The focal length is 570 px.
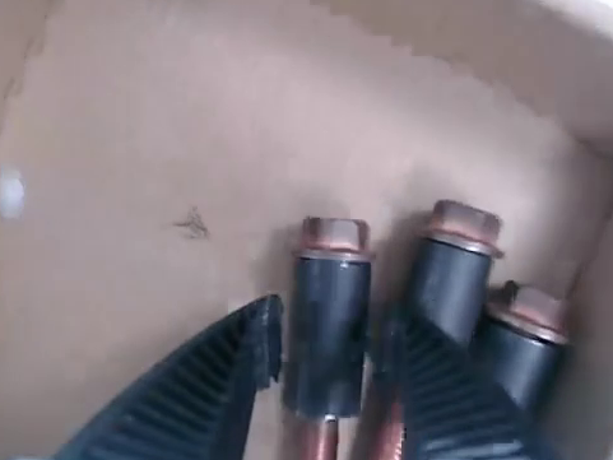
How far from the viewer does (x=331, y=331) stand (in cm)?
13.7

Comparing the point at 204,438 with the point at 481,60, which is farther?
the point at 481,60

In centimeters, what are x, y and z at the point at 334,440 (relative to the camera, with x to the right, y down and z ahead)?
(0.7, 5.1, 14.1)

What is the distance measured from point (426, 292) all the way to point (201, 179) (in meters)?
0.070

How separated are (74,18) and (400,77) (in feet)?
0.312

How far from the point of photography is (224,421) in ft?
0.308

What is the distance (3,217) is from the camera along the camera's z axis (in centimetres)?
16.4

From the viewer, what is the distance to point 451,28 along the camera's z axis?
14.5cm

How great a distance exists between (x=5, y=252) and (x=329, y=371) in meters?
0.098

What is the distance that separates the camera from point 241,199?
0.532 feet

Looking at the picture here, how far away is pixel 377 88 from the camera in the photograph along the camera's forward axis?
6.39 inches

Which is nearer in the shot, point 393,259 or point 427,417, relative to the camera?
point 427,417

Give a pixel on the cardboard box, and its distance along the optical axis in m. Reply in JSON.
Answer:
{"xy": [514, 35], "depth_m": 0.134}

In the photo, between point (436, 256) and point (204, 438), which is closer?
point (204, 438)

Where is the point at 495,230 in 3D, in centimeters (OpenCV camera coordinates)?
(4.7, 0.0, 14.1)

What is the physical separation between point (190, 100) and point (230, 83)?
0.040 feet

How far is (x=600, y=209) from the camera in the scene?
0.158m

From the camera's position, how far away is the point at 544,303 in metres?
0.140
